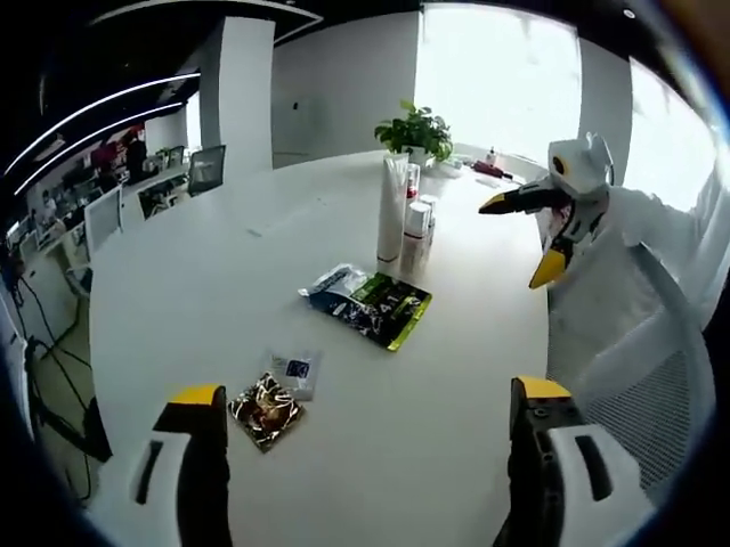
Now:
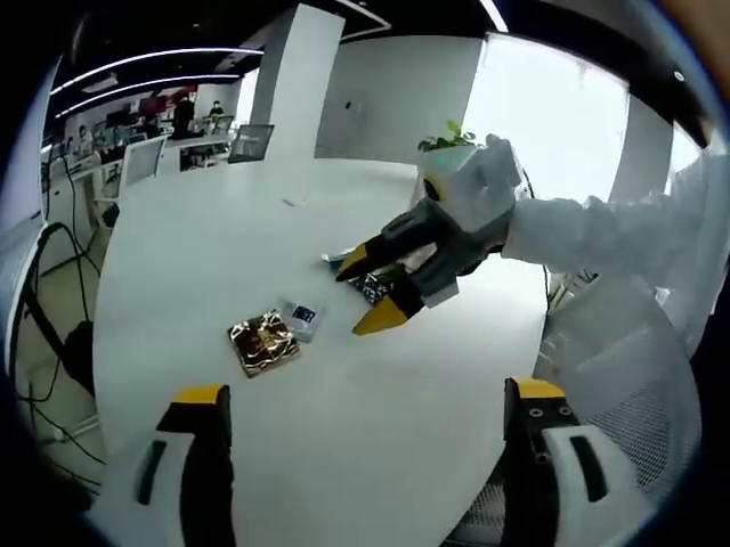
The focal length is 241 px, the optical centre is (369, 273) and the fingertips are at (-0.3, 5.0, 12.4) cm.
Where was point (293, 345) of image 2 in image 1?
[297, 409]
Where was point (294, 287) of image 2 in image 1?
[280, 336]
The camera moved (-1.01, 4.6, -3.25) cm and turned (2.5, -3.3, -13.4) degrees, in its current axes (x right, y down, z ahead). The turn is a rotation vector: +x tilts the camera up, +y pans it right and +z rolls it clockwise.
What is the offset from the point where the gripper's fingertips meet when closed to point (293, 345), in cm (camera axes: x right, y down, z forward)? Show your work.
In image 1: (297, 409)
Lens distortion: too large to triangulate
Depth by eye ≈ 23.0 cm
Right of the camera ≈ -7.7 cm
Down from the camera ≈ 7.4 cm
Offset = (right, down, depth) - fingertips = (-7.7, 7.4, 23.0) - (-0.3, 5.0, 12.4) = (-7.4, 2.4, 10.6) cm
Would the fingertips close on that exact spot? no
